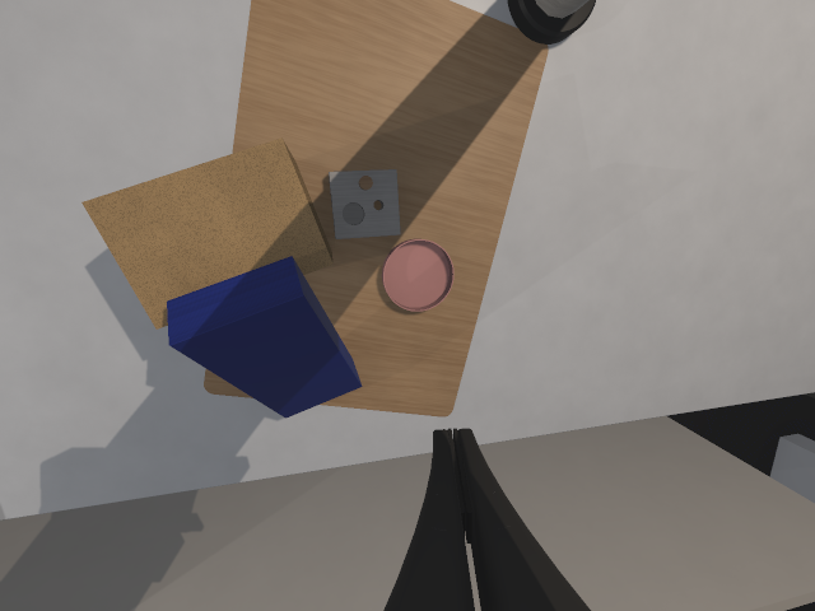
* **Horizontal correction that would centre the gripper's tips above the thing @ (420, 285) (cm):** 5.6
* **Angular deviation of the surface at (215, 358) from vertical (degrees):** 47
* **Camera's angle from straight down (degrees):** 18
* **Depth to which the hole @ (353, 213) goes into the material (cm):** 1.2
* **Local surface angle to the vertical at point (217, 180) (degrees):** 90
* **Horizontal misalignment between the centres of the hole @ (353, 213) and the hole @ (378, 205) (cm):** 2.7
